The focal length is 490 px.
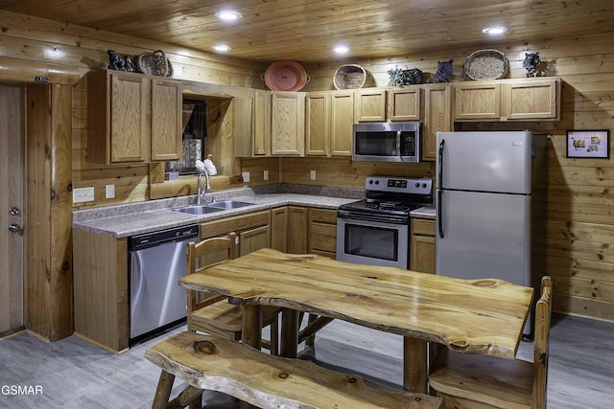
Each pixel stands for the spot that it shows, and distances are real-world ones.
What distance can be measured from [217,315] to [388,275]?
102cm

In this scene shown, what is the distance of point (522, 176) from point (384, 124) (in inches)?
59.1

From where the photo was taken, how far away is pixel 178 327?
156 inches

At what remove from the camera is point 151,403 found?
9.21 feet

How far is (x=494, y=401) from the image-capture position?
77.4 inches

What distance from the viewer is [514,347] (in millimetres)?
1793

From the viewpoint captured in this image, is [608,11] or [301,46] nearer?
[608,11]

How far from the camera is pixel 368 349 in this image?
3.59 metres

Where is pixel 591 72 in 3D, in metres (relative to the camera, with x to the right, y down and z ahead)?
(2.40, -1.12, 4.10)

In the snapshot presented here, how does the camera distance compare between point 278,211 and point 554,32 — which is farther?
point 278,211

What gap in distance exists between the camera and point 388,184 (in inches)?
202

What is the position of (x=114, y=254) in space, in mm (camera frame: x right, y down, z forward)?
(-1348, 350, 3408)

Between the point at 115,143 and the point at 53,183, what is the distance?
0.54 metres

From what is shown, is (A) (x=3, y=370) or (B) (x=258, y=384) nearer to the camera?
(B) (x=258, y=384)

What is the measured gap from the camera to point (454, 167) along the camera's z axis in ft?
13.1

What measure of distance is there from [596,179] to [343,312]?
3181 mm

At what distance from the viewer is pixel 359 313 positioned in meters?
2.12

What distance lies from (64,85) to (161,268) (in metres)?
1.55

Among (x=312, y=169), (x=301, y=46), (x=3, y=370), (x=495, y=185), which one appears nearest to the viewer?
(x=3, y=370)

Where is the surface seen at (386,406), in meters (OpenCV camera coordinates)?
(0.30, 0.77, 1.85)

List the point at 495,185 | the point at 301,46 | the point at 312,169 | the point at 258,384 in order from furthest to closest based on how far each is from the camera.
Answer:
the point at 312,169 → the point at 301,46 → the point at 495,185 → the point at 258,384

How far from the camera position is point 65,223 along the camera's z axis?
372 cm

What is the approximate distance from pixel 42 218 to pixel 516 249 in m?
3.64
